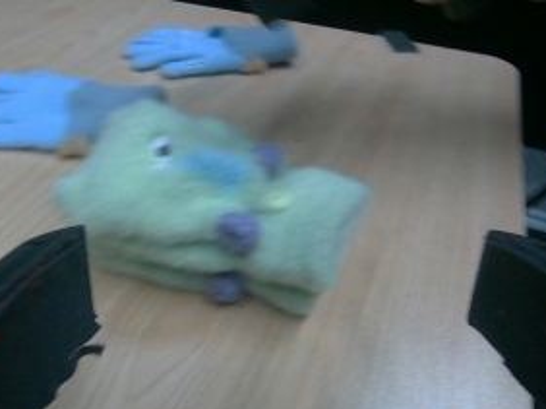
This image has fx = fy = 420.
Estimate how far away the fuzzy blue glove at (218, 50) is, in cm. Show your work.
True size ~ 13.6 cm
Edges: (124, 54), (297, 48)
Size in pixels = sqrt((297 - 124)**2 + (54 - 48)**2) = 173 px
Distance from the camera = focal length * true size / size in pixels = 420 * 13.6 / 173 = 33.0 cm
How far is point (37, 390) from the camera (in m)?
0.073
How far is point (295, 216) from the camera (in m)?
0.161
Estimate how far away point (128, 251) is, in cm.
16.5
